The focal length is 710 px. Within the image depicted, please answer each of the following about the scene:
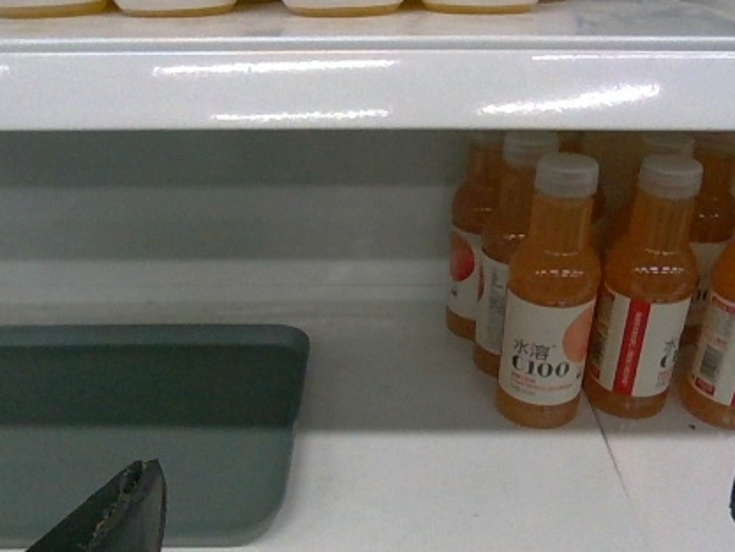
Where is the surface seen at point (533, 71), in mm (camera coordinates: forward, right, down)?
(257, 59, -72)

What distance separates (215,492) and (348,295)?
0.902 ft

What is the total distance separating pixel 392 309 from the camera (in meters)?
0.680

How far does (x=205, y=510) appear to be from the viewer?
0.446 meters

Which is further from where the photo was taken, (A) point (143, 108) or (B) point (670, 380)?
(B) point (670, 380)

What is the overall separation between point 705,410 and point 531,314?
0.545ft

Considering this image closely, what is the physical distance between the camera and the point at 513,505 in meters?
0.454

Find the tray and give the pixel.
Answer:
[51,431]

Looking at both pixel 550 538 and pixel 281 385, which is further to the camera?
pixel 281 385

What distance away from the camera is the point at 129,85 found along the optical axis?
0.260 metres

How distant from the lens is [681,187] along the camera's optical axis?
46.5 centimetres

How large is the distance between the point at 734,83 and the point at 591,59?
2.08 inches

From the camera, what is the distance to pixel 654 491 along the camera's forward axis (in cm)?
46.7

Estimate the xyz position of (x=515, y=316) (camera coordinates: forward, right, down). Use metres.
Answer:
(0.495, 0.103, 0.029)

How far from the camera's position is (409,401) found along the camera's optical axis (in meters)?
0.557

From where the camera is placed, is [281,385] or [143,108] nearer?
[143,108]

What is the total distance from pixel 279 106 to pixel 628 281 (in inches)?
12.50

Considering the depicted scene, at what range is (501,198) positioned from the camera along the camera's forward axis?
55.1 cm
